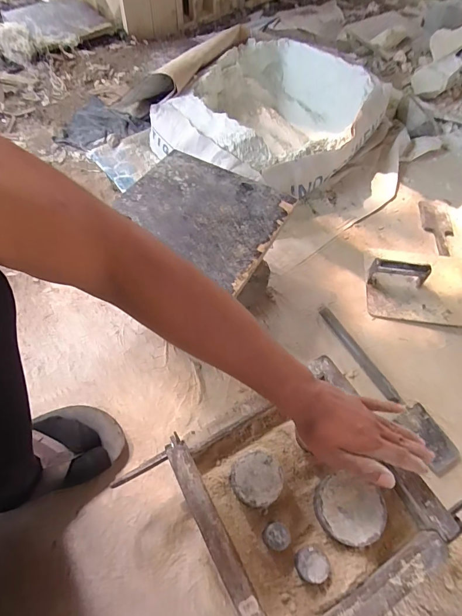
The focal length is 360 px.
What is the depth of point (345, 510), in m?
0.391
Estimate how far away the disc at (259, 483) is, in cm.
41.8
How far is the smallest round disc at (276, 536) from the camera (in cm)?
39.0
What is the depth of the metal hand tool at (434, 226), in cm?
80.4
